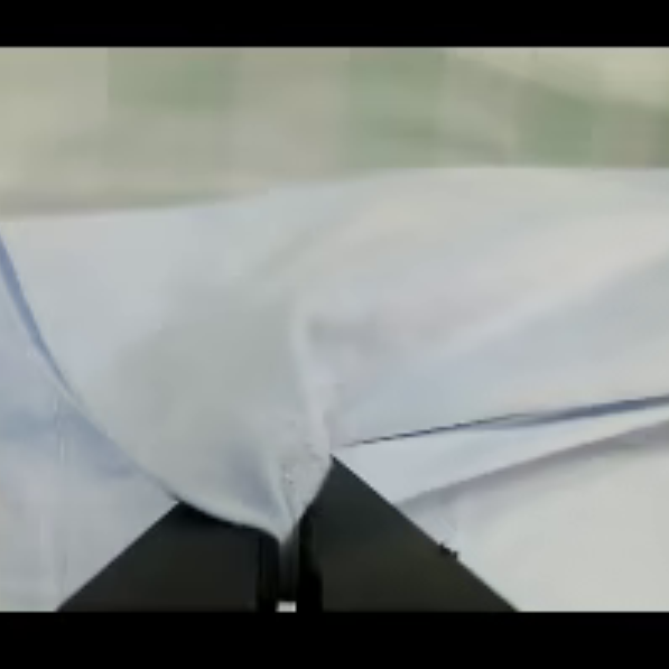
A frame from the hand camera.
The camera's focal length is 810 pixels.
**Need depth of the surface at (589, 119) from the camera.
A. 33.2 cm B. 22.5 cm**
A

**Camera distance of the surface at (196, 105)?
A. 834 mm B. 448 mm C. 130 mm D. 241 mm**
D

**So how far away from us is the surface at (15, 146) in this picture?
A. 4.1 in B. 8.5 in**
B

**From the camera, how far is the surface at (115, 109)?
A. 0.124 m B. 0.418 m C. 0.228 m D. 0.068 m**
C

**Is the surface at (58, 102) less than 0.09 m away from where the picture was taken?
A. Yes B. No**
B

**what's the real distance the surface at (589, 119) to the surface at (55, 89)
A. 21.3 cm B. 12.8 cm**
A

